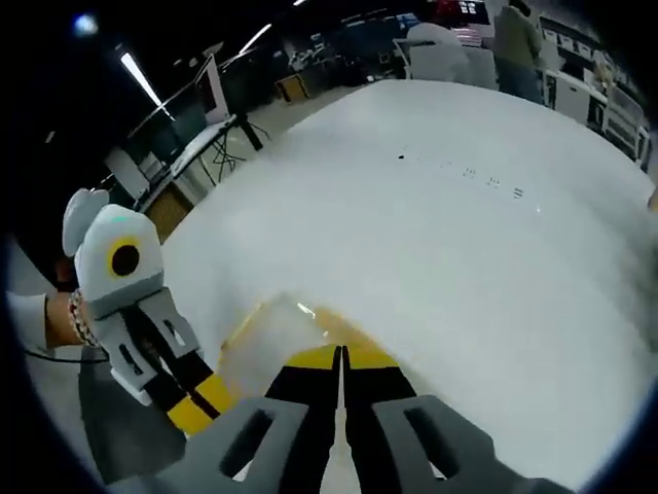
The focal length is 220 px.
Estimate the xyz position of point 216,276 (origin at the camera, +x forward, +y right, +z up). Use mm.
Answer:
(344, -213, -46)

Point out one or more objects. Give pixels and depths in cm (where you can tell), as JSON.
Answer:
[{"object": "container", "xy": [269, 327], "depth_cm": 25.0}, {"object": "person", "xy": [517, 41]}, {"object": "white table", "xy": [463, 237], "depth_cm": 23.0}]

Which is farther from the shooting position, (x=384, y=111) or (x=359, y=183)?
(x=384, y=111)

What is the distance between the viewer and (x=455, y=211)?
0.25 m

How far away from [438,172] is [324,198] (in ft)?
0.64

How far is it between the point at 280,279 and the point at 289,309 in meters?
0.05

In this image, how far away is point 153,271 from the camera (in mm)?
118

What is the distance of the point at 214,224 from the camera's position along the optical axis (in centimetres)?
45.8

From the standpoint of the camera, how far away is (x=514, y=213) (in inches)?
8.56

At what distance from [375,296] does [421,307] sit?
51 millimetres

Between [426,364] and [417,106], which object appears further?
[417,106]

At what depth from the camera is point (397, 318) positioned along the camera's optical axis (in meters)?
0.21

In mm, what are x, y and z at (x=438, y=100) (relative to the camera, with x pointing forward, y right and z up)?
(488, 309, 454)

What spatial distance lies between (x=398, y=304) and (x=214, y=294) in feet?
0.95

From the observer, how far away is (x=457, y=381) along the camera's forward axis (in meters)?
0.15

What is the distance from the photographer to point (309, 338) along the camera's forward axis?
0.742 ft

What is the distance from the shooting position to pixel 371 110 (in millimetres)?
554

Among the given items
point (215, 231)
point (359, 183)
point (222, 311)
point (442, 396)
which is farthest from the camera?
point (215, 231)
